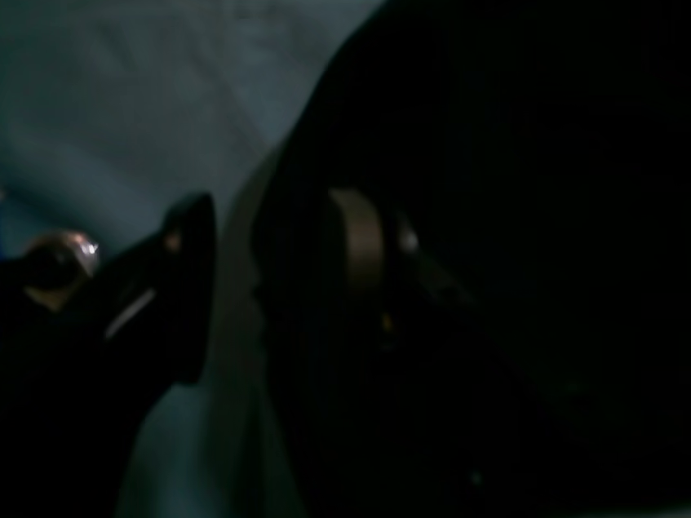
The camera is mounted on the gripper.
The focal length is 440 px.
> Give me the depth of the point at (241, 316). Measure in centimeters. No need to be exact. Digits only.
20
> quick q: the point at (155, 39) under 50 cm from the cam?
Yep
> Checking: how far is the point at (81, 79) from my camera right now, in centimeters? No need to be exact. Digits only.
22
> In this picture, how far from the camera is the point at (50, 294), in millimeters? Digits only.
177
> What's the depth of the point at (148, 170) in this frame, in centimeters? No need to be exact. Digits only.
21
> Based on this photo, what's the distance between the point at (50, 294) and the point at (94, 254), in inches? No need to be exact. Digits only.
1
